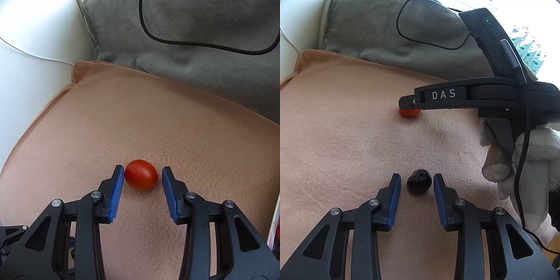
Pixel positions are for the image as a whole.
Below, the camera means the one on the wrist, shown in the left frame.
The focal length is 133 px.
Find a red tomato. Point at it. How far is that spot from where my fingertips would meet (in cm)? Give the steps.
Where the fingertips would meet: pixel (142, 172), depth ≈ 12.9 cm
Red tomato: pixel (141, 175), depth ≈ 11.4 cm
Forward = object depth − fingertip depth = 11.4 − 12.9 = -1.5 cm
Right of the fingertips ≈ -0.1 cm
Down from the fingertips ≈ -0.2 cm
Total distance = √(forward² + right² + down²) = √((-1.5)² + (-0.1)² + (-0.2)²) = 1.5 cm
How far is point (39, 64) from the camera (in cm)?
18.7
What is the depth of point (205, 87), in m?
0.15
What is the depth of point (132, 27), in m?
0.16
